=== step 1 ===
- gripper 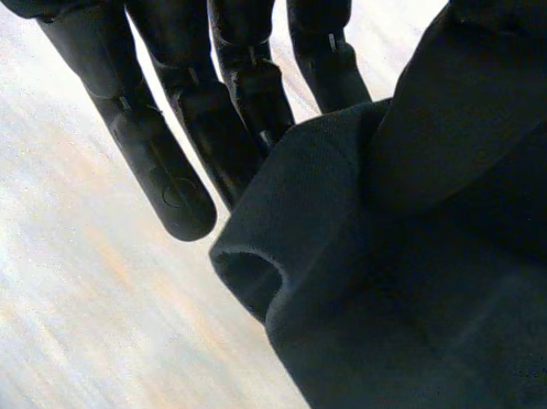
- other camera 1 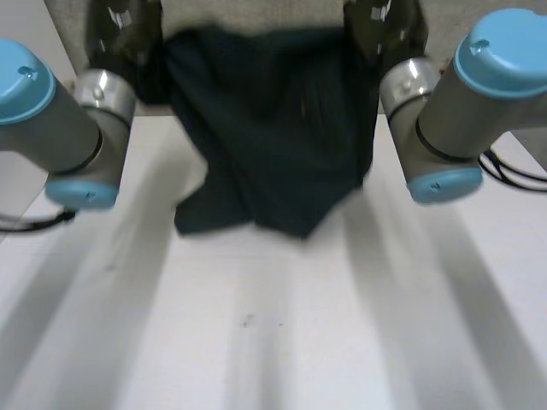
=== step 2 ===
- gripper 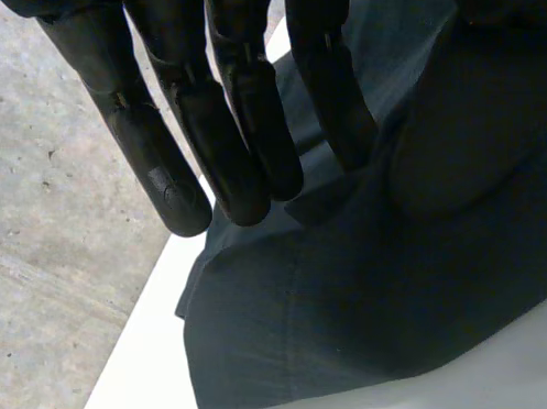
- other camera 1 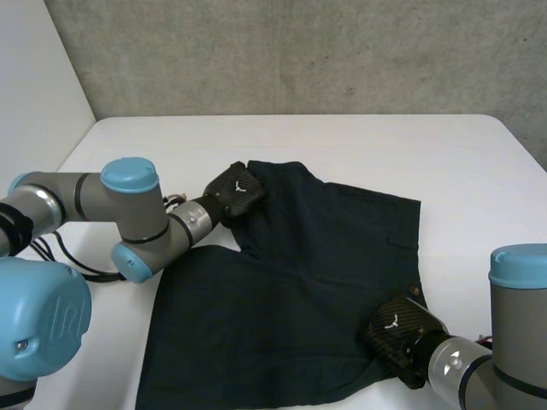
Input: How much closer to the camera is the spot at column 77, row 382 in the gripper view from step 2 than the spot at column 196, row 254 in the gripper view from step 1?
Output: 101 mm.
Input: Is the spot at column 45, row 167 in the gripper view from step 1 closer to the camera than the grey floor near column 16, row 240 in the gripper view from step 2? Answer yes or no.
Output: No.
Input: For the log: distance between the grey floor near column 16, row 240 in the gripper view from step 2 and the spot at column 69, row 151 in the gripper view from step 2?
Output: ~126 mm.
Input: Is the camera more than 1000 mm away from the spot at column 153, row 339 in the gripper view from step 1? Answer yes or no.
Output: No.
